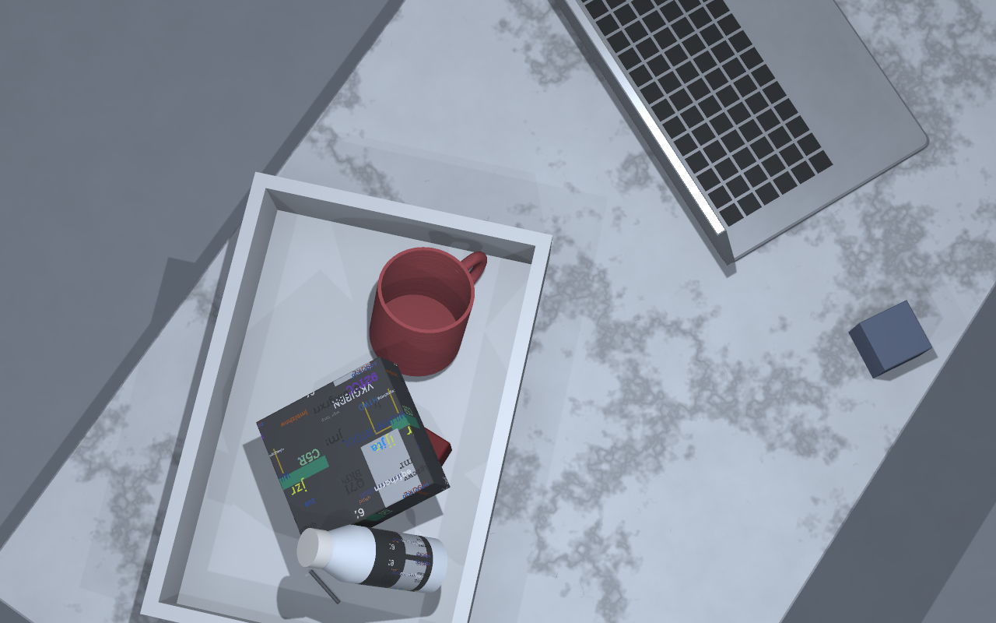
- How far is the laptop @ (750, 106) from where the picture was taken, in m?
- 1.42 meters.
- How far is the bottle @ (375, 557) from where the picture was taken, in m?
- 1.22 meters.
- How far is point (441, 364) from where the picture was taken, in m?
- 1.35 meters.
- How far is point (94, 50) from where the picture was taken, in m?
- 2.31 meters.
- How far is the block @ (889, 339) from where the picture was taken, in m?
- 1.34 meters.
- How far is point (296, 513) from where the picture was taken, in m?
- 1.26 meters.
